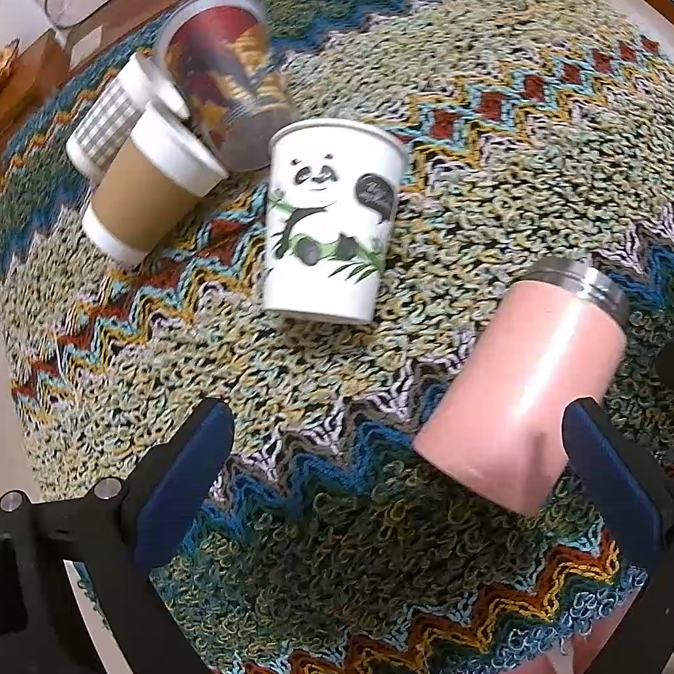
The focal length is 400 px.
1. Which side edge, left or right, would the brown-sleeved paper cup at pixel <162, 170> leave the frame through if it took the shortest horizontal path out?
Left.
2. If x-coordinates increased from the right edge toward the left edge, would the white panda-print paper cup at pixel <336, 174> have a higher x-coordinate than the tall dark red printed cup at pixel <213, 47>?
No.
3. A hand reaching in from which edge of the photo is more likely to knock the tall dark red printed cup at pixel <213, 47>, right or left?
Left.
4. In a swap of the brown-sleeved paper cup at pixel <162, 170> and the white panda-print paper cup at pixel <336, 174>, is the white panda-print paper cup at pixel <336, 174>'s trip across the image toward the right or left?
Left.
